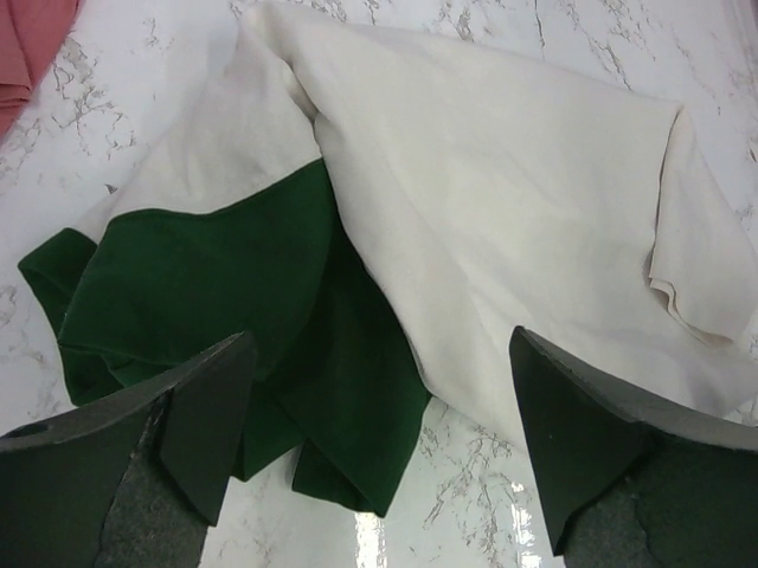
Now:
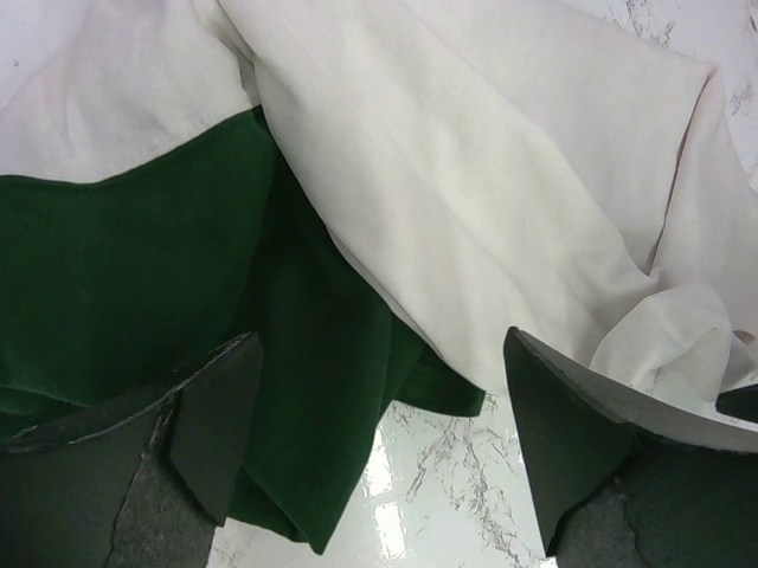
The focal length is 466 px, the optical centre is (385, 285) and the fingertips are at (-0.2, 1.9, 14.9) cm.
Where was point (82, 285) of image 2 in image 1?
[201, 294]
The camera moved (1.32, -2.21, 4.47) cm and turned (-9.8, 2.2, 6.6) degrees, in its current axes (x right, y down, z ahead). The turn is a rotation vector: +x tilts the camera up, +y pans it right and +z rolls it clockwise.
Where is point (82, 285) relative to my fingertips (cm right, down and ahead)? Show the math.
Same point in image 1: (201, 294)
Lens distortion: small
Without the rotation = (201, 294) rotated by (9.8, -2.2, -6.6) degrees = (176, 236)
Shift in x = 176 - 82 = 94 px
Pixels from centre = 176 - 385 = -209 px
Depth = (focal length · move right - pixels from centre · move ahead) / shift = (466 · 1.32 - (-209) · 4.47) / 94 = (615.12 - (-934.23)) / 94 = 1549.35 / 94 = 16.5 cm
Right of the camera ≈ -10.9 cm
Down from the camera ≈ 0.0 cm
From the fingertips = (right, down, depth) - fingertips = (-10.9, 0.0, 16.5) - (-0.2, 1.9, 14.9) = (-10.7, -1.9, 1.6) cm
Between the fingers? no
